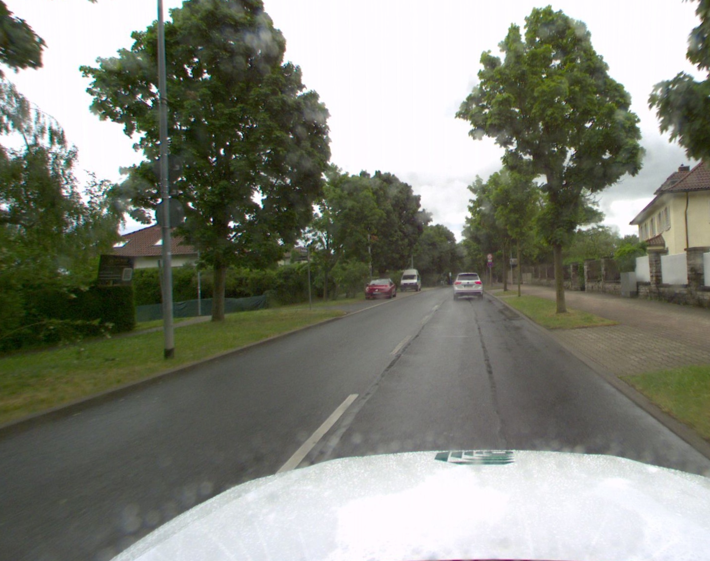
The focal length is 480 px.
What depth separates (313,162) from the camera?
59.0 ft

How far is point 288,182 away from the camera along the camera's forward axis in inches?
762

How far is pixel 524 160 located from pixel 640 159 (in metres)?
4.15

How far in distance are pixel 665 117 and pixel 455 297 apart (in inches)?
948

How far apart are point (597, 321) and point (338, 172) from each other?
25.1 metres

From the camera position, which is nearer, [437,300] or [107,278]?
[107,278]

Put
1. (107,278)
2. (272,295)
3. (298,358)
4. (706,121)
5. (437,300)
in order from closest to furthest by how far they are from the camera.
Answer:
(706,121) < (298,358) < (107,278) < (437,300) < (272,295)

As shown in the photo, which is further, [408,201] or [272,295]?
[408,201]

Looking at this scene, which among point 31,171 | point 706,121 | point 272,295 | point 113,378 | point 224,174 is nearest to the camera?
point 706,121

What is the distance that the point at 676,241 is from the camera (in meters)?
28.2

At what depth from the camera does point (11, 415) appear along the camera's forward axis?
598 centimetres

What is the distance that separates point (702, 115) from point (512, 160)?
36.9 ft

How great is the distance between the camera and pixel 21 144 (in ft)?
53.1

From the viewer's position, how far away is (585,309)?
1412 centimetres

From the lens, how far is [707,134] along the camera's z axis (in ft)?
12.7

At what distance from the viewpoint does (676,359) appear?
6148 millimetres

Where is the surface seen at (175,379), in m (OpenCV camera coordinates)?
(-2.54, 1.44, 8.03)

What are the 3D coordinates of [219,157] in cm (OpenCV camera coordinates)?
(-459, -439, 1874)

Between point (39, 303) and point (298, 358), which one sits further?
point (39, 303)

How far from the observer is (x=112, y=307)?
2069 cm

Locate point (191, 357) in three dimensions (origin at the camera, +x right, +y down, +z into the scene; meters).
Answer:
(-2.76, 1.35, 9.53)

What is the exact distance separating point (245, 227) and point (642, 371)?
16.3m

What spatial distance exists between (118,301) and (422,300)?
44.8ft
